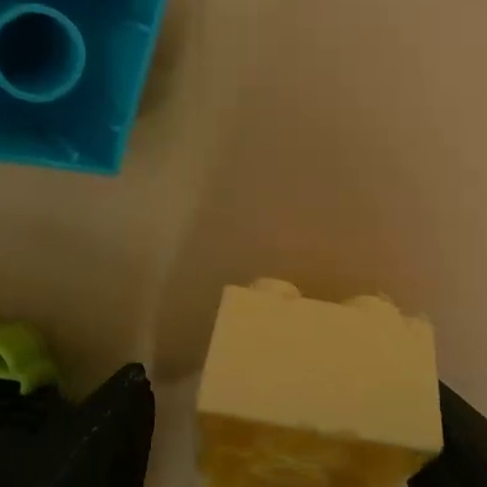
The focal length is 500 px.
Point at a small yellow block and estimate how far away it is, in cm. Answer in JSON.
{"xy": [317, 410], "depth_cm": 6.5}
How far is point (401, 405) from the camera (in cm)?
6.8
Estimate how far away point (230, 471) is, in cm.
7.8
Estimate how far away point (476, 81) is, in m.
0.086
